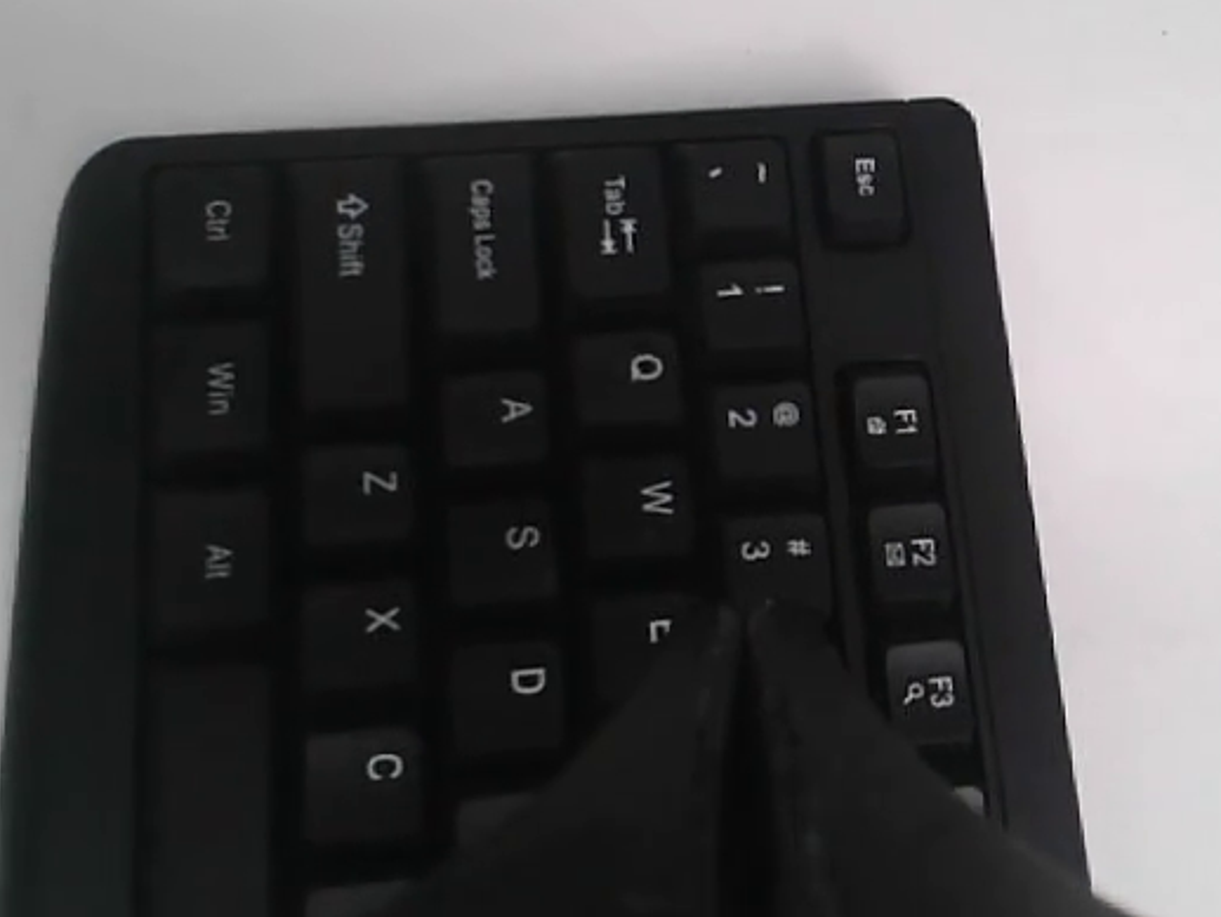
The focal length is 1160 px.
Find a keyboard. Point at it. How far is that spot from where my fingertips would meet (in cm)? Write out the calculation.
Where the fingertips would meet: at (742, 750), depth: about 12.0 cm
Keyboard: at (258, 423), depth: about 16.2 cm
Forward = object depth - fingertip depth = 16.2 - 12.0 = 4.2 cm
Right of the fingertips: about -6.6 cm
Down from the fingertips: about -3.4 cm
Distance = sqrt(forward^2 + right^2 + down^2) = sqrt(4.2^2 + (-6.6)^2 + (-3.4)^2) = 8.5 cm
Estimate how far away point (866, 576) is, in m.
0.163
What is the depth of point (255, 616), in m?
0.156
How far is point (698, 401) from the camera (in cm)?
16.7
